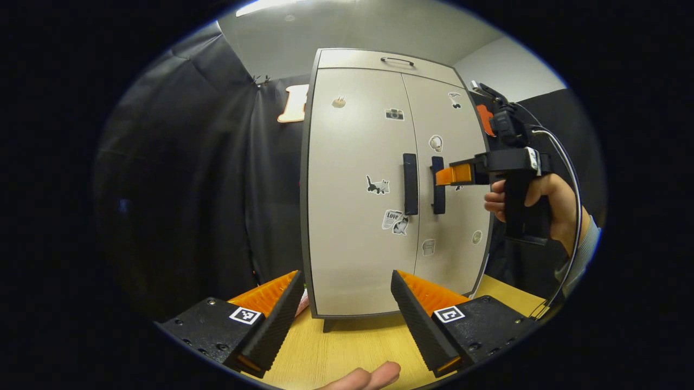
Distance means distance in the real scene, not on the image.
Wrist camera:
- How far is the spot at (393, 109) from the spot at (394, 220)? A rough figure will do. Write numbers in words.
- thirty centimetres
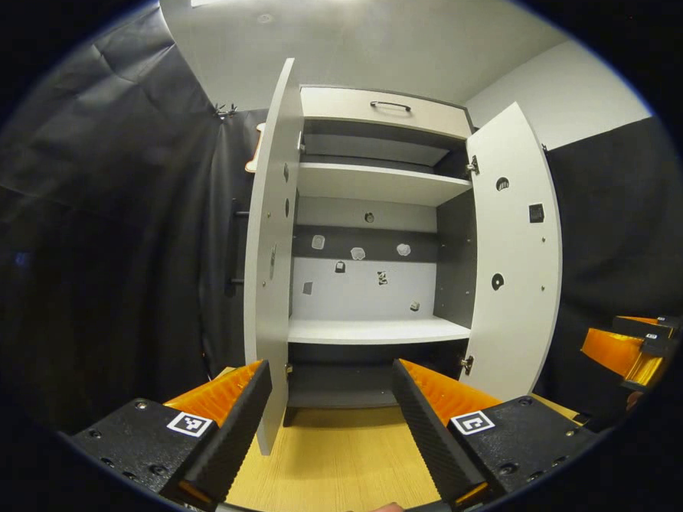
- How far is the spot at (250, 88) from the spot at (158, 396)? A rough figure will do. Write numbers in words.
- one hundred ninety-six centimetres
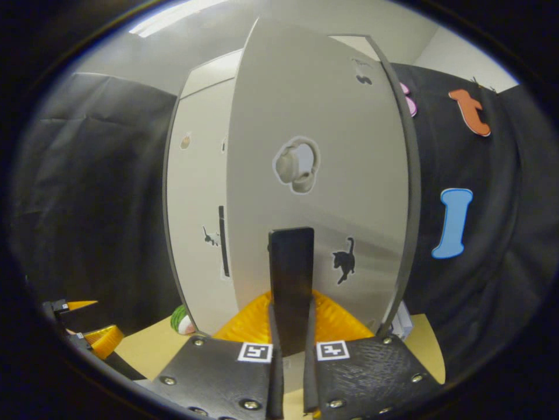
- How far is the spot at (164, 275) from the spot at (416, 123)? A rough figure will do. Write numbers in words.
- one hundred fifty-four centimetres
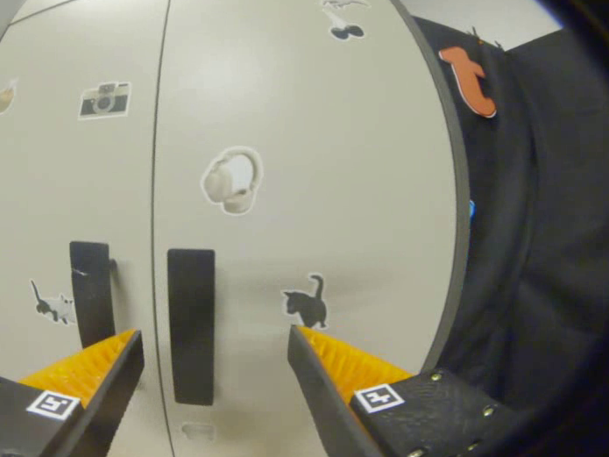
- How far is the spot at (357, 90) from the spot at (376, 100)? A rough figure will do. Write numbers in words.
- two centimetres
